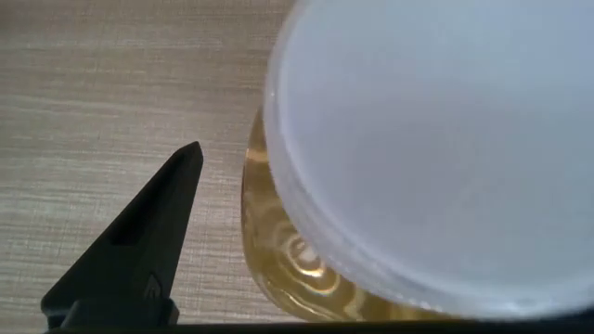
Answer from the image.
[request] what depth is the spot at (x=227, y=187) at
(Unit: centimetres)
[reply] The depth is 20.3 cm.
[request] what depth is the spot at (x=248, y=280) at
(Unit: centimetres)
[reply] The depth is 18.5 cm.
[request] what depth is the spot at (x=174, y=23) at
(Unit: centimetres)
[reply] The depth is 24.9 cm.
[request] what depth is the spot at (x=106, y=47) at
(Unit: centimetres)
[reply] The depth is 24.6 cm.
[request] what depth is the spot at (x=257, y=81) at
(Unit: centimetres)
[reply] The depth is 22.7 cm.
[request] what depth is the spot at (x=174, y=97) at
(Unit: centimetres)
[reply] The depth is 22.7 cm.
